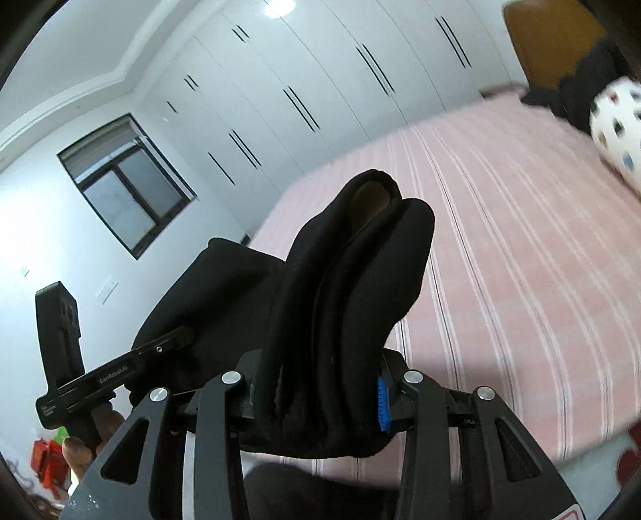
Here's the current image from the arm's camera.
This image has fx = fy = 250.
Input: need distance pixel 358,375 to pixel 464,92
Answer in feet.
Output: 7.1
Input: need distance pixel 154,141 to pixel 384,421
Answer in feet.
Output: 10.2
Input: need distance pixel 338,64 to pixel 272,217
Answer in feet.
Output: 4.3
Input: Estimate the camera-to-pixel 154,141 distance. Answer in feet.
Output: 6.7
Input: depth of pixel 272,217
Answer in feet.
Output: 4.3
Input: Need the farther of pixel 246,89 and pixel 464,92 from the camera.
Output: pixel 246,89
